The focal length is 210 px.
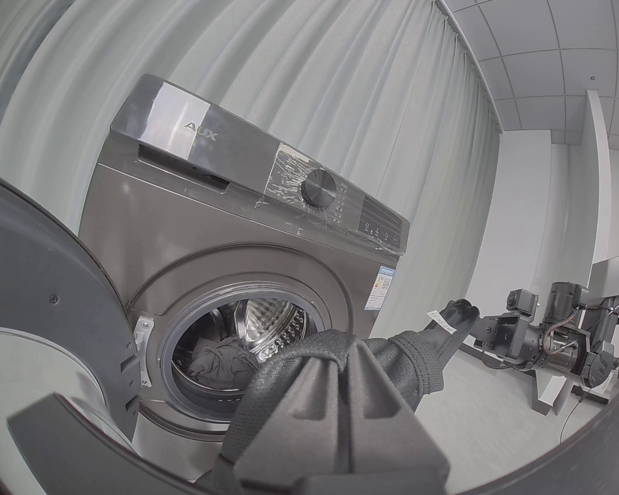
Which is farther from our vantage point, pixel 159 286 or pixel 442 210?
pixel 442 210

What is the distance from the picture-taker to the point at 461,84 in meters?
1.201

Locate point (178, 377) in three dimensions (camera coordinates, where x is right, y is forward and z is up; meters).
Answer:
(-0.261, 0.344, -0.256)

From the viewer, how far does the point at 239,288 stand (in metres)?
0.317

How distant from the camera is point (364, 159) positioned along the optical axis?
0.923m

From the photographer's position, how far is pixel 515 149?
5.651 feet

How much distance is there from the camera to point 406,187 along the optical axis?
107.7 cm

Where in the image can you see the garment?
(402,358)

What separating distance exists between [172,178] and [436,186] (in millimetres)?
1494

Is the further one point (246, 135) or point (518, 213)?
point (518, 213)

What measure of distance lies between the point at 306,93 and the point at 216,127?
0.720 metres

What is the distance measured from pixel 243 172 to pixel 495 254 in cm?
273.8

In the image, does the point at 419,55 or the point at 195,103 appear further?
the point at 419,55

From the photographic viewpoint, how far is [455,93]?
117.0cm

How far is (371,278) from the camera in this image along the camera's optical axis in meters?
0.459

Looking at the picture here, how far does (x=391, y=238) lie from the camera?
45.6cm

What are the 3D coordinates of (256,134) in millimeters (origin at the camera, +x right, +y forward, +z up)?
(-79, 269, 157)

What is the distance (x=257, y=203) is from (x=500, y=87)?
290.9 centimetres
